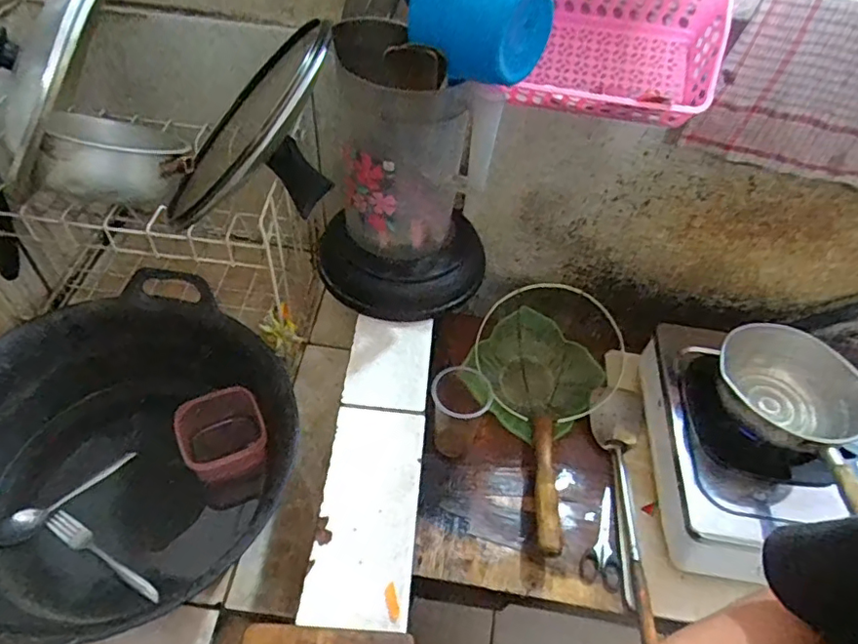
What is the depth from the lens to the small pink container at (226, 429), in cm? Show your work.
Edge pixels: (208, 392), (234, 479)
Real size across the line of sight ≈ 11.6 cm
Size in pixels = √((234 - 208)² + (479 - 392)²) = 91 px
Focal length ≈ 570 px
Distance = focal length · real size / size in pixels = 570 · 11.6 / 91 = 72.7 cm
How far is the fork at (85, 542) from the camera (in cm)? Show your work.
Edge pixels: (53, 515), (157, 603)
Real size across the line of sight ≈ 16.1 cm
Size in pixels = √((157 - 53)² + (603 - 515)²) = 136 px
Distance = focal length · real size / size in pixels = 570 · 16.1 / 136 = 67.5 cm
